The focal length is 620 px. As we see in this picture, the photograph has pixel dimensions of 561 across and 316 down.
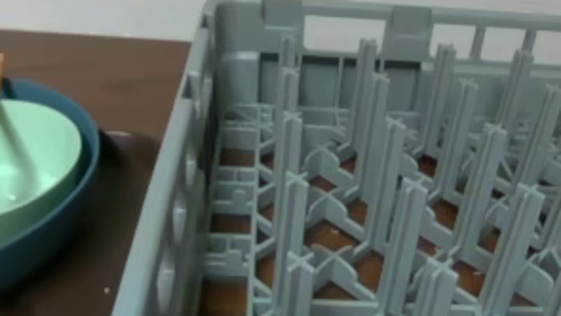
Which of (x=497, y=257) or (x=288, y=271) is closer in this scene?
(x=288, y=271)

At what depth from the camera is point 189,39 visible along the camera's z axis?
0.611m

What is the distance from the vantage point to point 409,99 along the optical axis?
0.463 m

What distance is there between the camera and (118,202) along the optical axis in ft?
1.293

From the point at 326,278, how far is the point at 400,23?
0.208 metres

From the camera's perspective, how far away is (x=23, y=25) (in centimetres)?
60.6

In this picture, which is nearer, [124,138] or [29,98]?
[29,98]

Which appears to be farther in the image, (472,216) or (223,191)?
(223,191)

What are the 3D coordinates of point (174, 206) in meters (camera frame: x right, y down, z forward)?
(-0.042, 0.019, 0.248)

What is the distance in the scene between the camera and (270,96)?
0.469m

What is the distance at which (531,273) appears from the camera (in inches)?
13.34

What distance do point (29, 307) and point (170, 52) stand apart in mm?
323

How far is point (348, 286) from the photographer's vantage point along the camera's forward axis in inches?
12.74

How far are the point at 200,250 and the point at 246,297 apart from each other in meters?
0.035

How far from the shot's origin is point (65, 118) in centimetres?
36.5

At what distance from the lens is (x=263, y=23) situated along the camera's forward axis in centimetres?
44.4

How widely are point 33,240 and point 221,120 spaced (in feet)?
0.587

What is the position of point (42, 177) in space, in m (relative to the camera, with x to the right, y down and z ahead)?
(-0.144, 0.012, 0.378)

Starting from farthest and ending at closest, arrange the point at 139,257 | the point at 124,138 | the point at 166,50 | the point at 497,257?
1. the point at 166,50
2. the point at 124,138
3. the point at 497,257
4. the point at 139,257

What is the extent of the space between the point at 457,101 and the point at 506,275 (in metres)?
0.149

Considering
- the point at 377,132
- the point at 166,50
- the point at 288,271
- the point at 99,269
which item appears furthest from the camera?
the point at 166,50

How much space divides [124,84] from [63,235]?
223mm

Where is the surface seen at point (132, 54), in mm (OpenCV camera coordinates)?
(-139, -97, 579)
